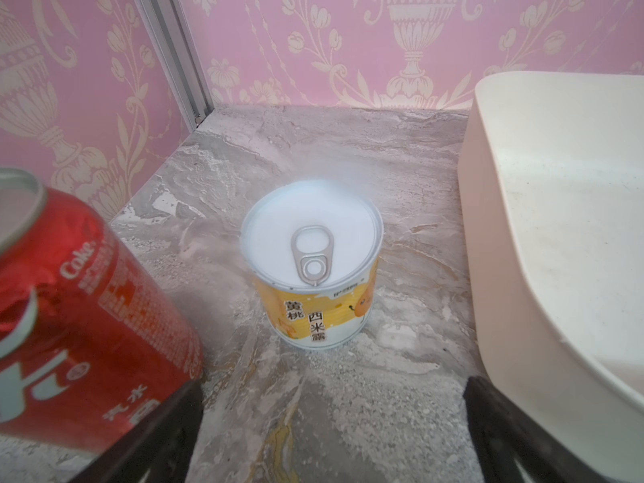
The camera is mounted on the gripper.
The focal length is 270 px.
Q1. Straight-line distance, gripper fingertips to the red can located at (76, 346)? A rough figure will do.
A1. About 82 mm

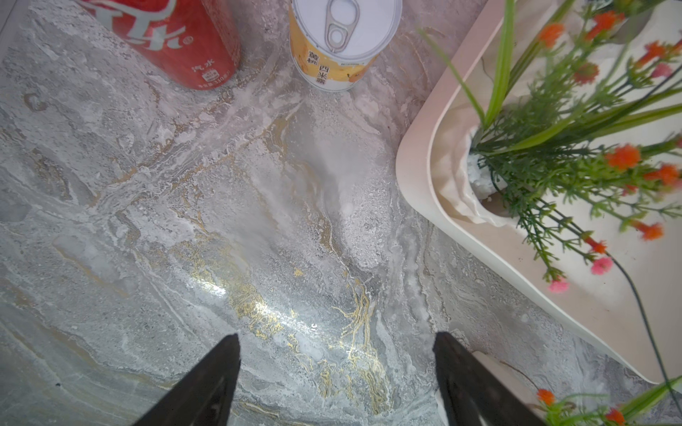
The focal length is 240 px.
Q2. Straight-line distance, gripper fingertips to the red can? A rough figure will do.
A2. About 158 mm

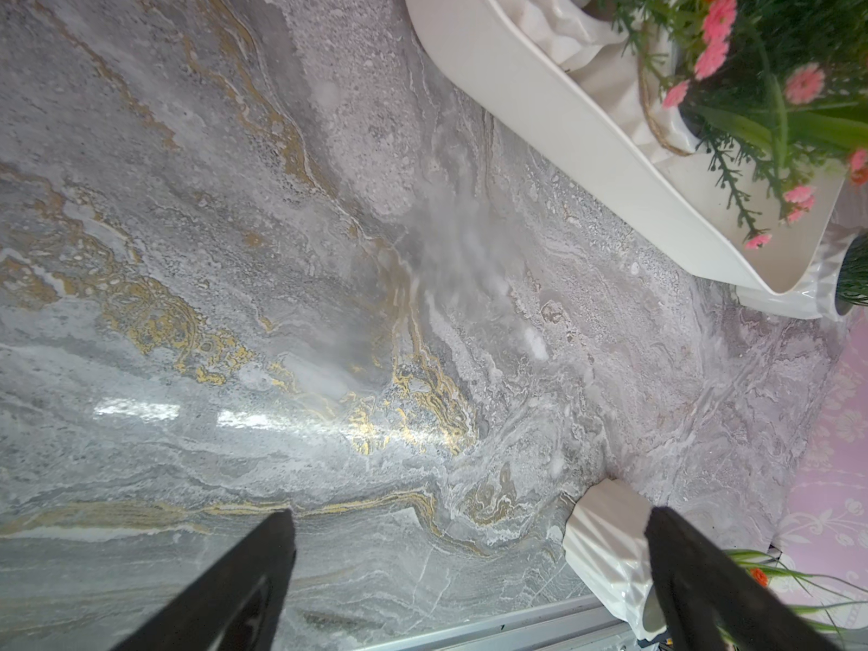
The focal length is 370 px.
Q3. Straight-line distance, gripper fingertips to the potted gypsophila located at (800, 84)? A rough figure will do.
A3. About 176 mm

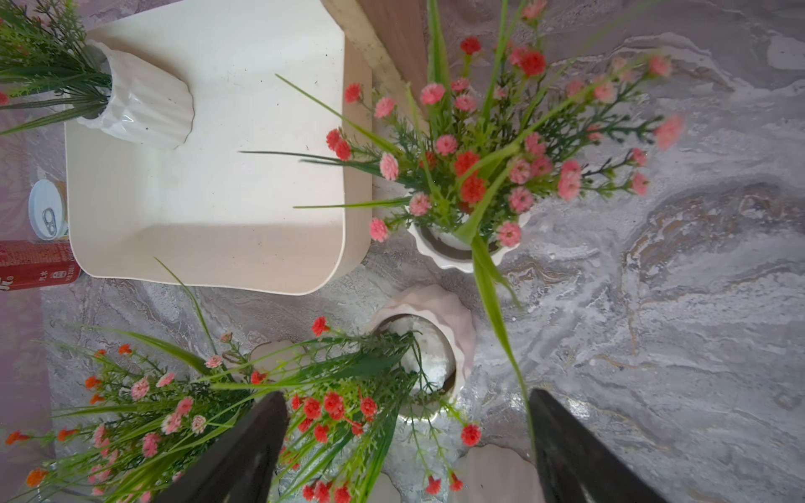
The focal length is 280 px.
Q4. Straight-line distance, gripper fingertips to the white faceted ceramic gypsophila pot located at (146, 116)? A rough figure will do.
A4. About 411 mm

